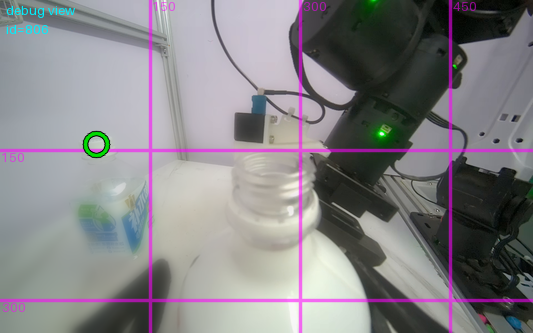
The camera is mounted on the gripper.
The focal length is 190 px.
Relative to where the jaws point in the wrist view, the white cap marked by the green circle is 0.015 m up.
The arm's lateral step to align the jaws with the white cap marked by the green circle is 0.178 m to the left.
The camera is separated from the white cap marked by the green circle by 0.201 m.
